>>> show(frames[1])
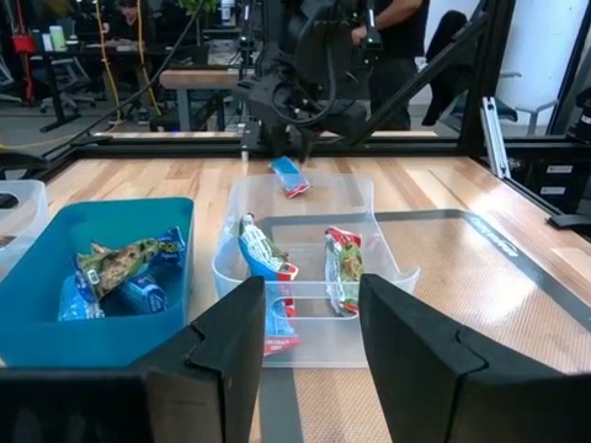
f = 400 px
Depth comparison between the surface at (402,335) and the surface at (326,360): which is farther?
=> The surface at (326,360).
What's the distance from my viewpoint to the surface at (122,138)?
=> 79.1cm.
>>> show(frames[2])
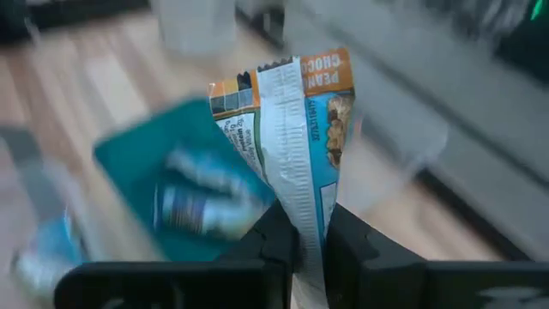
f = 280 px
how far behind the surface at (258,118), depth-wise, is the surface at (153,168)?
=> 22.7cm.
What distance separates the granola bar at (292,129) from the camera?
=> 7.6cm.
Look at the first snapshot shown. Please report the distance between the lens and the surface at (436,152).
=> 76.2cm.
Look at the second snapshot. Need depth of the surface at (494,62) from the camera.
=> 216.3cm.
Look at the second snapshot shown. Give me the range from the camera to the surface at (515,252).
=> 30.2cm.
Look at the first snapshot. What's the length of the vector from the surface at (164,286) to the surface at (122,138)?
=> 53.2cm.
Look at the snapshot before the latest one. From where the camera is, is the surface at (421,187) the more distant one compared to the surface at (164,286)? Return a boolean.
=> True
